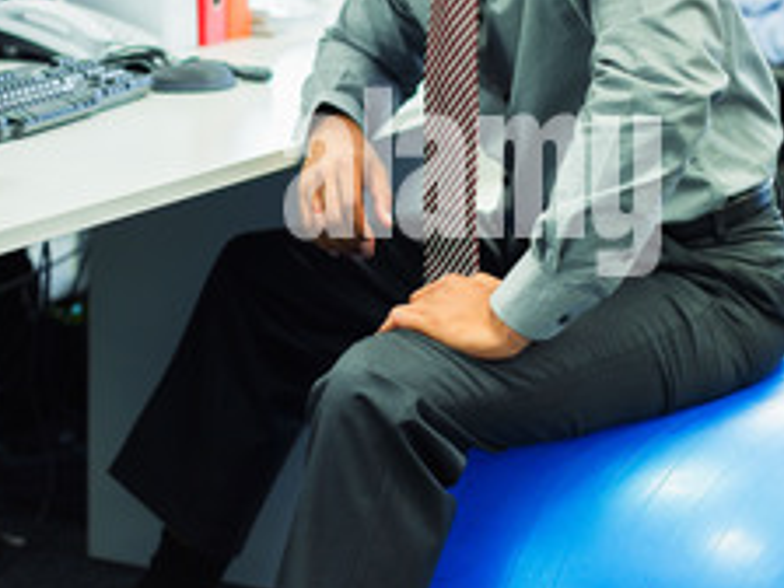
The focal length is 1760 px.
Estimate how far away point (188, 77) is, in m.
2.23
